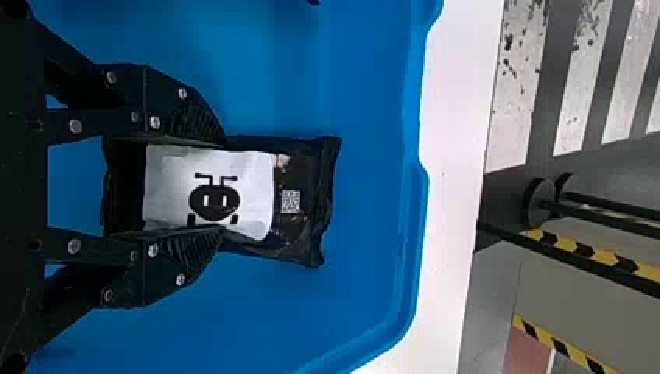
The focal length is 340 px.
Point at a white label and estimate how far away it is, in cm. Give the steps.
Position in the image: (209, 186)
Edges: (146, 188), (273, 196)
Size in the image = √((273 - 146)² + (196 - 188)²) = 127 px
Real size ≈ 6.7 cm
Depth = focal length × real size / size in the image = 340 × 6.7 / 127 = 17.9 cm
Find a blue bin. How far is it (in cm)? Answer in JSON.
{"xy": [304, 70], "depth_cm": 21.9}
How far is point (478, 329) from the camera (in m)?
2.096
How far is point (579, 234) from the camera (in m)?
2.052
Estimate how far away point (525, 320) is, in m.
2.230
